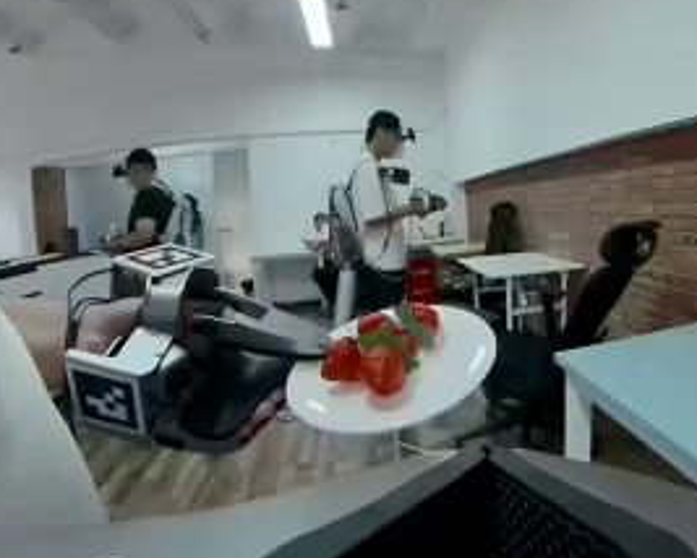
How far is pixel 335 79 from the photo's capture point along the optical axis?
4.555 meters

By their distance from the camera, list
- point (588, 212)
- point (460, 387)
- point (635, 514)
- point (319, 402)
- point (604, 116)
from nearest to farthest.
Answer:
1. point (635, 514)
2. point (460, 387)
3. point (319, 402)
4. point (604, 116)
5. point (588, 212)

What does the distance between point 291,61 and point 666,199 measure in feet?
14.921

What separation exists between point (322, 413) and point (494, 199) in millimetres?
3615

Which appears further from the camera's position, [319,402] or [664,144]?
[664,144]

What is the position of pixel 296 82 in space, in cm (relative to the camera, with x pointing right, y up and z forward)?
(-72.4, 232.5, 460.9)

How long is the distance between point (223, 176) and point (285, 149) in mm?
847

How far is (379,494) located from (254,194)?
499.1 cm

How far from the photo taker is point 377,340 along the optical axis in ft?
0.966

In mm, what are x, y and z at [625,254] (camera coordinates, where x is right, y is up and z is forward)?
(876, 74, 1056)

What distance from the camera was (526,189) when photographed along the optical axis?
272.7 centimetres

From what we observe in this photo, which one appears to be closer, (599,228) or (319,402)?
(319,402)

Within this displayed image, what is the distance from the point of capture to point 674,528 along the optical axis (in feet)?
0.172

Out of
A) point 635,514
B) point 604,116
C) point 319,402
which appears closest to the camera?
point 635,514

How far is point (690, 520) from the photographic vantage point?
0.052 m

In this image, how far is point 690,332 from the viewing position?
2.613 ft

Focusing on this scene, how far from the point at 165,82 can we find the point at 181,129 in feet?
2.139

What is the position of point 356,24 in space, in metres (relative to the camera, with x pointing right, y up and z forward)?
(-0.064, 2.691, 3.859)

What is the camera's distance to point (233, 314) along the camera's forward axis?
12.74 inches

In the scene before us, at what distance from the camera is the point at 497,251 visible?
308.2 cm

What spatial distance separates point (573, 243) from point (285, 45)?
165.70 inches

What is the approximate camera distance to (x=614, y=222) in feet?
5.321

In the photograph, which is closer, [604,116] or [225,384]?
[225,384]
